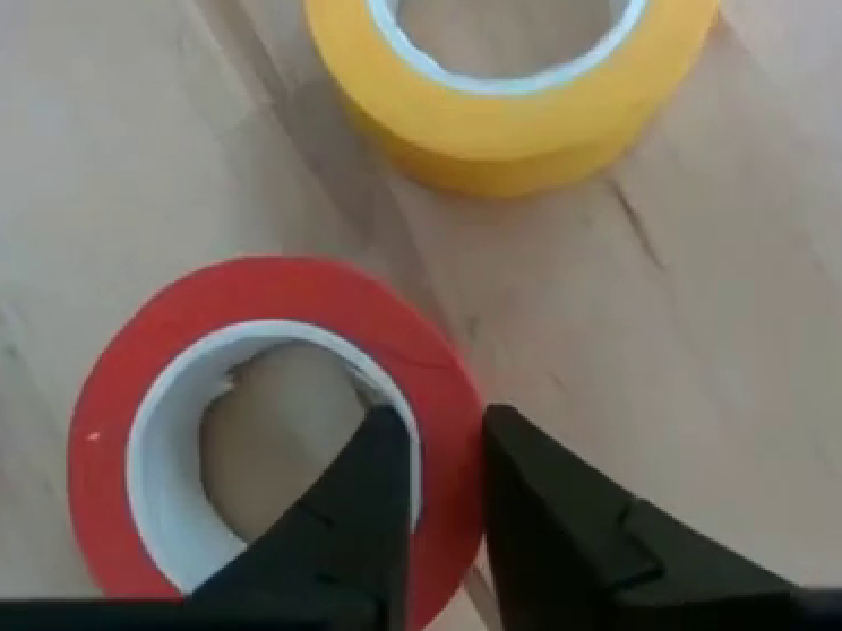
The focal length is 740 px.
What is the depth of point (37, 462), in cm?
13.7
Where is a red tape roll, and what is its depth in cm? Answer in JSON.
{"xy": [252, 304], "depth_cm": 11.1}
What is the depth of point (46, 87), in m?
0.142
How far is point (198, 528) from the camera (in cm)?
12.2
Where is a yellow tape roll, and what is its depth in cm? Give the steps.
Position in the image: (485, 136)
Opposite edges: (324, 57), (696, 57)
Apparent size = 696 - 324 = 372 px
Actual size ≈ 5.3 cm
Depth = focal length × actual size / apparent size = 740 × 5.3 / 372 = 10.5 cm
